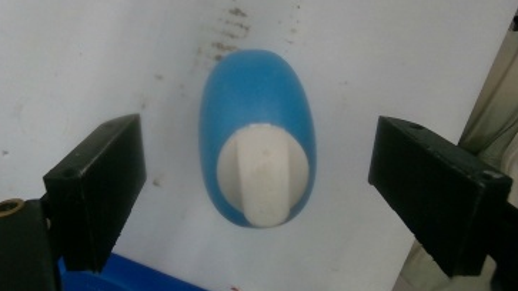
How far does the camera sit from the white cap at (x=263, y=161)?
10.3 cm
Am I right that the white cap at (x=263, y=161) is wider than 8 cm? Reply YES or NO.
NO
